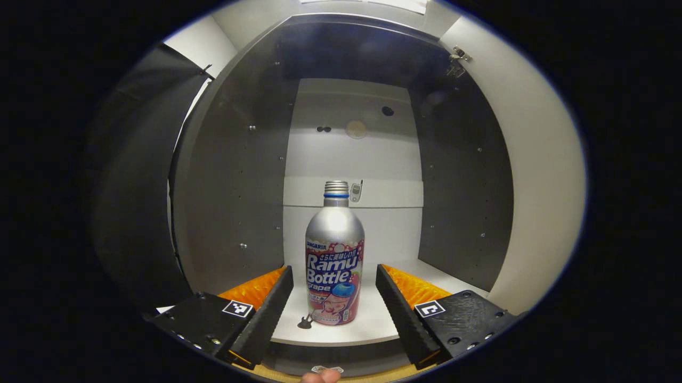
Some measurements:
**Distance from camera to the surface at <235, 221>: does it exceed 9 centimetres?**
yes

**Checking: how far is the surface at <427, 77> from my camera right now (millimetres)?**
301 millimetres

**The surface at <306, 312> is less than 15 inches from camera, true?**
yes

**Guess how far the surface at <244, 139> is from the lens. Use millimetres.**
172 millimetres

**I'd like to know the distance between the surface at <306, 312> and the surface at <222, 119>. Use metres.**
0.271 metres

